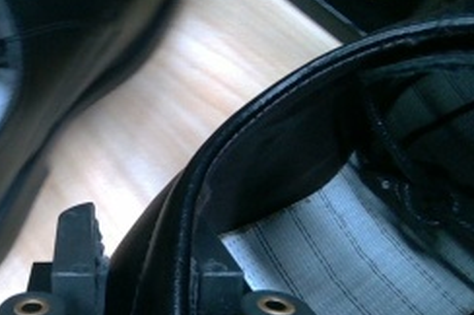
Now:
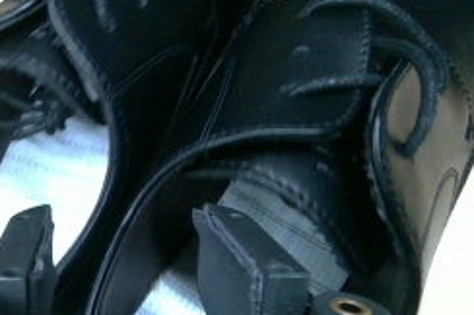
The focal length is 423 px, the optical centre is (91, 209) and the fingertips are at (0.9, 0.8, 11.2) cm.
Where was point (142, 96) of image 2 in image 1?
[44, 48]
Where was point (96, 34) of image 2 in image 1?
out of view
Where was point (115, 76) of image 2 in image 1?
[27, 23]
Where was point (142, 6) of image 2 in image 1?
out of view
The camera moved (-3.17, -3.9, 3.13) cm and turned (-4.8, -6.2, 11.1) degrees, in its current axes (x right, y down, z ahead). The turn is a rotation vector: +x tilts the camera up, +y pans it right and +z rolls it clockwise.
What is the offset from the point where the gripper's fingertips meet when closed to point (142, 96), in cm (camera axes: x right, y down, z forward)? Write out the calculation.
Same point in image 1: (44, 48)
Lens distortion: small
Without the rotation = (44, 48) rotated by (4.8, 6.2, -11.1) degrees = (55, 16)
Parallax in x = 55 - 142 = -87 px
Pixels from centre = 55 - 91 = -36 px
Depth = (focal length * move right - pixels from centre * move ahead) / parallax = (423 * (-3.17) - (-36) * 3.13) / (-87) = (-1340.91 - (-112.68)) / (-87) = -1228.23 / (-87) = 14.1 cm
Right of the camera = (x - centre x) * depth / focal length = (142 - 91) * 14.1 / 423 = 1.7 cm
Down from the camera = (y - centre y) * depth / focal length = (96 - 209) * 14.1 / 423 = -3.8 cm
Offset = (right, down, depth) - fingertips = (1.7, -3.8, 14.1) - (0.9, 0.8, 11.2) = (0.8, -4.6, 2.9) cm
Would the fingertips close on that exact spot? no
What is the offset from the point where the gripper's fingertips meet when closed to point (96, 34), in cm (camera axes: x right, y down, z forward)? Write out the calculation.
Same point in image 1: out of view, so can't triangulate
Depth by eye ~ 12.7 cm
Right of the camera = (x - centre x) * depth / focal length = (96 - 91) * 12.7 / 423 = 0.2 cm
Down from the camera = (y - centre y) * depth / focal length = (34 - 209) * 12.7 / 423 = -5.3 cm
Offset = (right, down, depth) - fingertips = (0.2, -5.3, 12.7) - (0.9, 0.8, 11.2) = (-0.7, -6.1, 1.5) cm
Would the fingertips close on that exact spot? no
